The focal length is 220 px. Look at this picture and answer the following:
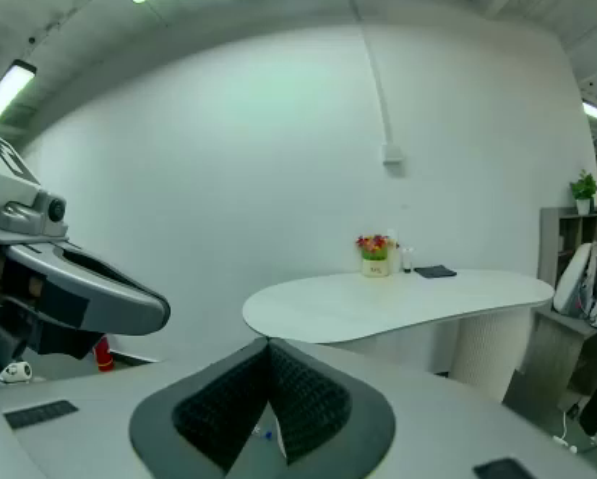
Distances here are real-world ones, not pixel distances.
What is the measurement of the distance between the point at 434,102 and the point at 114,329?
1462 millimetres

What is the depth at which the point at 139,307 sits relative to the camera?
0.097 m

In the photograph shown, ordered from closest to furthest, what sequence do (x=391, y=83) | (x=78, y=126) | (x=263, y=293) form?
(x=263, y=293), (x=391, y=83), (x=78, y=126)

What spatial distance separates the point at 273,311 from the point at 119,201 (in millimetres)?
1289

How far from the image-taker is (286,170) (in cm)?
107.5

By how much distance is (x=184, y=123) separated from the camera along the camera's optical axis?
3.562 feet

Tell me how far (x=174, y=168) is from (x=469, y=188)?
163.3 centimetres

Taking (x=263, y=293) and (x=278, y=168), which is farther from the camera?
(x=278, y=168)

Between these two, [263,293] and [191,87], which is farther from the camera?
[191,87]

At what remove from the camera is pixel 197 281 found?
115.9 centimetres

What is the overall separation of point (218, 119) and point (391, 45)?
1.082 m

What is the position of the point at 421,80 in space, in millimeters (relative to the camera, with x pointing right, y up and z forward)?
(699, 863, 981)

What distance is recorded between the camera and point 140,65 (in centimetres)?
106.6

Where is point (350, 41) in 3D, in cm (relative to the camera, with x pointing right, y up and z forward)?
(32.7, 112.0, 98.6)

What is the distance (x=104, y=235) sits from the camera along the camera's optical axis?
118.3 cm

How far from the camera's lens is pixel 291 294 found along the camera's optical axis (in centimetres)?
84.2

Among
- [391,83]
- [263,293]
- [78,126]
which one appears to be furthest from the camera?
[78,126]

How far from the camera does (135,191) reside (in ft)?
3.740

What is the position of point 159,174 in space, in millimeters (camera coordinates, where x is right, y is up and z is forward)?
(-821, 392, 1120)

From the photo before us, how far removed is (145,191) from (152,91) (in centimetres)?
68.6

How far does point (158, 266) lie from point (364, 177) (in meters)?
1.283

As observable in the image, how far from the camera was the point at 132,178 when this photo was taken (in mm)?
1134
